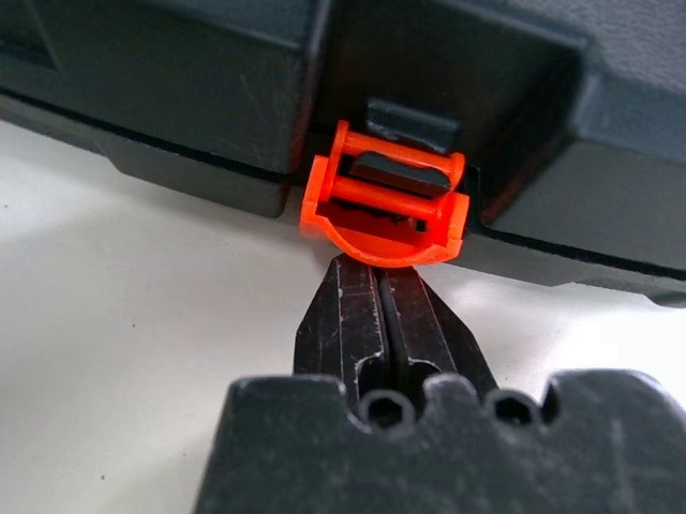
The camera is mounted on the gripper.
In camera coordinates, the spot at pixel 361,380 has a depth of sixty-one millimetres.
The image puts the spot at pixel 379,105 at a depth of sixty-eight millimetres.
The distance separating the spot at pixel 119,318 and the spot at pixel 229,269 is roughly twenty-six millimetres.
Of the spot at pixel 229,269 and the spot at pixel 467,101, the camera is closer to the spot at pixel 467,101.
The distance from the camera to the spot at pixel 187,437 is eighty-nine millimetres.
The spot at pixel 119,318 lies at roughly ninety-four millimetres from the camera.
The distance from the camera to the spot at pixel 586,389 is forty-seven millimetres.
